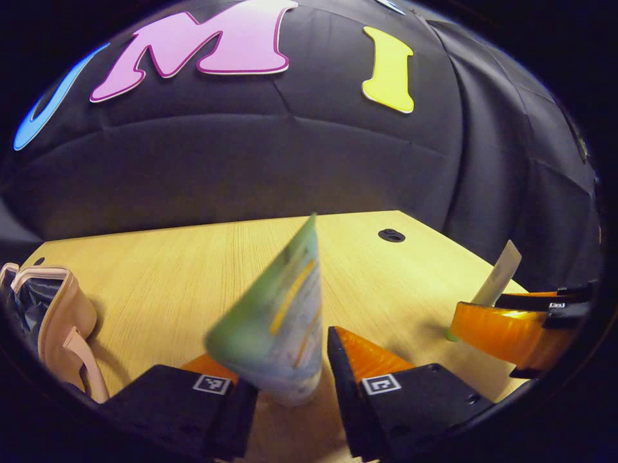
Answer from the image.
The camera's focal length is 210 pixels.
point x=141, y=272 depth estimate:
23.2 cm.
point x=336, y=232 depth estimate:
38.3 cm.
point x=422, y=218 depth estimate:
56.1 cm.
point x=366, y=357 depth estimate:
8.9 cm.
point x=181, y=111 depth estimate:
23.0 cm.
point x=249, y=182 depth estimate:
36.1 cm.
3D distance between point x=422, y=218 and point x=336, y=232:
34.9 cm.
